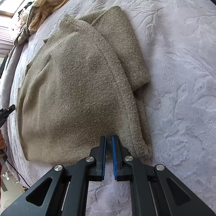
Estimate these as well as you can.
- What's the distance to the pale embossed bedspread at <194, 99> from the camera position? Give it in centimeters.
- 7.0 centimeters.
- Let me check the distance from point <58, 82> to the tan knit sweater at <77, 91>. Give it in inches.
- 1.8 inches.
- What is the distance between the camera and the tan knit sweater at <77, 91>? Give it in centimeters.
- 12.1 centimeters.
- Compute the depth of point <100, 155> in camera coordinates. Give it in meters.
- 0.078 meters.
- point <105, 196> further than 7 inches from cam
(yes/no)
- No.
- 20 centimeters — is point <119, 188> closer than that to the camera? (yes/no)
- Yes.
